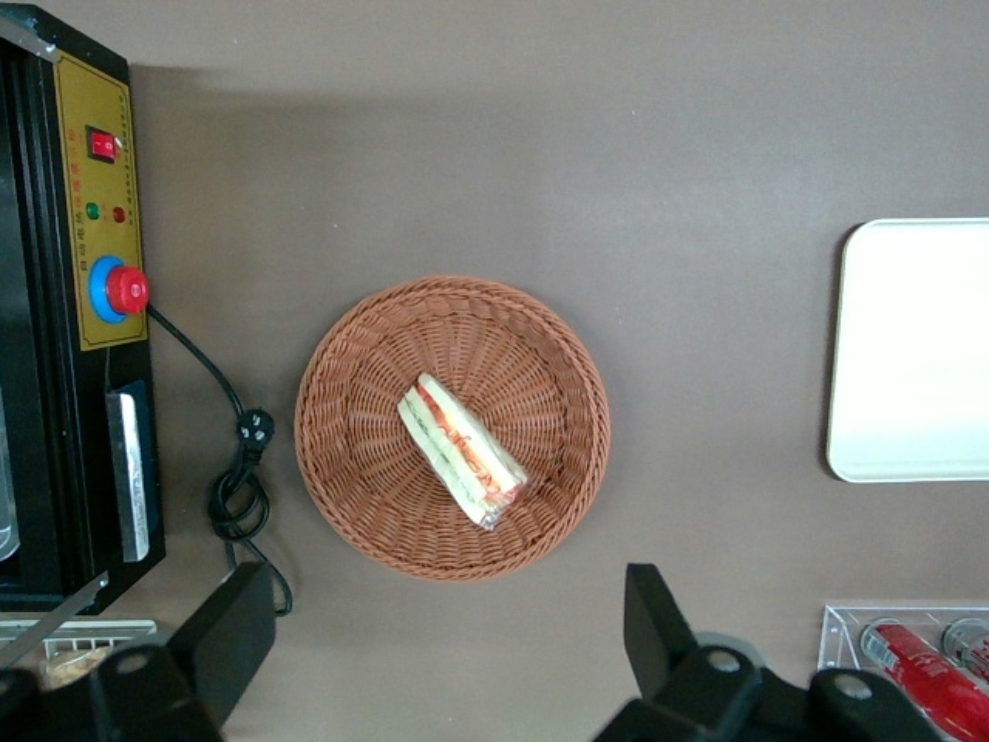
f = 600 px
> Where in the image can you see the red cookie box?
not in view
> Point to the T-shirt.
not in the image
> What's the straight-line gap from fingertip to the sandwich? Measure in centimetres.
35.8 cm
